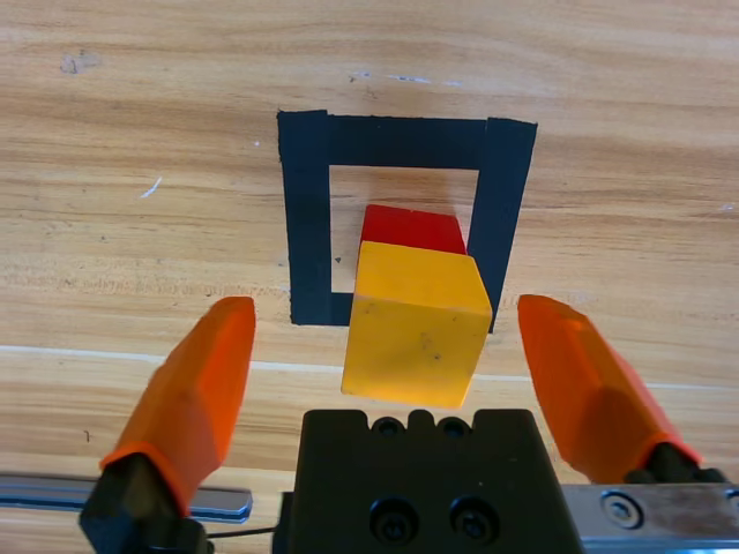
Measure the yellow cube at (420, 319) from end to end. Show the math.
Actual size: about 5.1 cm
Endpoints: (409, 402), (430, 250)
Apparent size = sqrt((430 - 409)^2 + (402 - 250)^2) = 153 px
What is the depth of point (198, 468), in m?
0.101
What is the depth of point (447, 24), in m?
0.161
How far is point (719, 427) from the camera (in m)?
0.255
